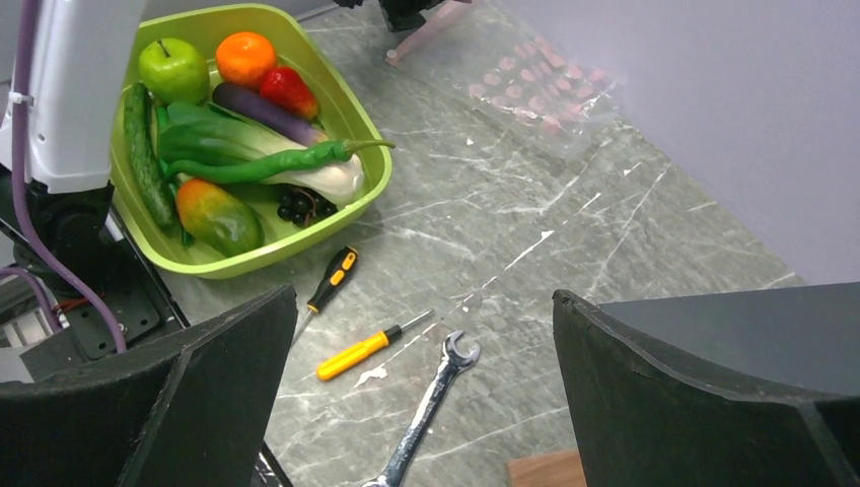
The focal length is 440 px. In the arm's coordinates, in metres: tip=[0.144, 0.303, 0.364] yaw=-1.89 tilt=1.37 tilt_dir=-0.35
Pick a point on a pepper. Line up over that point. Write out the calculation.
Pepper: pixel (308, 159)
Going straight down, the gripper lands at: (381, 421)
Gap right in the image ≈ -0.097 m
Gap up in the image ≈ 0.242 m
Image right, in the arm's axes = (cos(yaw), sin(yaw)) = (cos(-1.89), sin(-1.89)) = (-0.314, -0.949)
Image up, in the arm's axes = (-sin(yaw), cos(yaw)) = (0.949, -0.314)
Move = gap right × image right + gap up × image up = -0.097 × (-0.314, -0.949) + 0.242 × (0.949, -0.314) = (0.260, 0.016) m
New position = tip + move = (0.144, 0.303) + (0.260, 0.016) = (0.404, 0.319) m
Distance to move = √(0.260² + 0.016²) = 0.260 m
Lined up already (within 0.02 m)? 0.260 ≥ 0.02, so no
